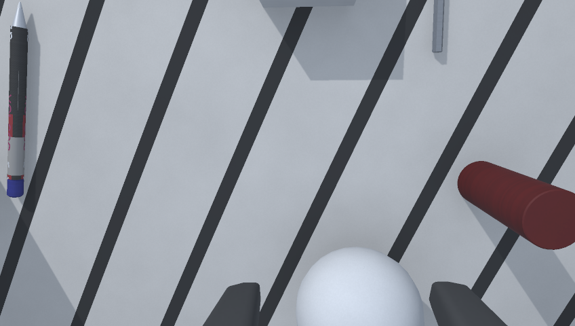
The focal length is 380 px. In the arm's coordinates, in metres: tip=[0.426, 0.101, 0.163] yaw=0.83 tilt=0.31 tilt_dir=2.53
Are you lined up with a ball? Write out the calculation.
Ball: at (358, 291)
Spot straight below the gripper: (324, 170)
Offset right in the picture ≈ 0.014 m
Offset up in the picture ≈ -0.047 m
Picture right, in the arm's axes = (cos(yaw), sin(yaw)) = (cos(0.83), sin(0.83)) = (0.675, 0.738)
Picture up, in the arm's axes = (-sin(yaw), cos(yaw)) = (-0.738, 0.675)
Move = offset right × picture right + offset up × picture up = 0.014 × (0.675, 0.738) + (-0.047) × (-0.738, 0.675) = (0.044, -0.021) m
Goal = tip + move = (0.426, 0.101) + (0.044, -0.021) = (0.470, 0.080) m
Length of the move = √(0.044² + (-0.021)²) = 0.049 m
Lined up (within 0.02 m)? 0.049 ≥ 0.02, so no
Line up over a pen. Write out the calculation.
Pen: at (17, 104)
Spot straight below the gripper: (324, 170)
Offset right in the picture ≈ -0.179 m
Offset up in the picture ≈ 0.041 m
Picture right, in the arm's axes = (cos(yaw), sin(yaw)) = (cos(0.83), sin(0.83)) = (0.675, 0.738)
Picture up, in the arm's axes = (-sin(yaw), cos(yaw)) = (-0.738, 0.675)
Move = offset right × picture right + offset up × picture up = -0.179 × (0.675, 0.738) + 0.041 × (-0.738, 0.675) = (-0.151, -0.104) m
Goal = tip + move = (0.426, 0.101) + (-0.151, -0.104) = (0.275, -0.003) m
Length of the move = √((-0.151)² + (-0.104)²) = 0.183 m
Lined up already (within 0.02 m)? 0.183 ≥ 0.02, so no
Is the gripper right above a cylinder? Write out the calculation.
Cylinder: at (521, 204)
Spot straight below the gripper: (324, 170)
Offset right in the picture ≈ 0.079 m
Offset up in the picture ≈ -0.002 m
Picture right, in the arm's axes = (cos(yaw), sin(yaw)) = (cos(0.83), sin(0.83)) = (0.675, 0.738)
Picture up, in the arm's axes = (-sin(yaw), cos(yaw)) = (-0.738, 0.675)
Move = offset right × picture right + offset up × picture up = 0.079 × (0.675, 0.738) + (-0.002) × (-0.738, 0.675) = (0.055, 0.057) m
Goal = tip + move = (0.426, 0.101) + (0.055, 0.057) = (0.481, 0.158) m
Length of the move = √(0.055² + 0.057²) = 0.079 m
Lined up (within 0.02 m)? 0.079 ≥ 0.02, so no
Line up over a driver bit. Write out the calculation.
Driver bit: at (438, 26)
Spot straight below the gripper: (324, 170)
Offset right in the picture ≈ 0.061 m
Offset up in the picture ≈ 0.079 m
Picture right, in the arm's axes = (cos(yaw), sin(yaw)) = (cos(0.83), sin(0.83)) = (0.675, 0.738)
Picture up, in the arm's axes = (-sin(yaw), cos(yaw)) = (-0.738, 0.675)
Move = offset right × picture right + offset up × picture up = 0.061 × (0.675, 0.738) + 0.079 × (-0.738, 0.675) = (-0.017, 0.098) m
Goal = tip + move = (0.426, 0.101) + (-0.017, 0.098) = (0.409, 0.199) m
Length of the move = √((-0.017)² + 0.098²) = 0.099 m
Lined up already (within 0.02 m)? 0.099 ≥ 0.02, so no
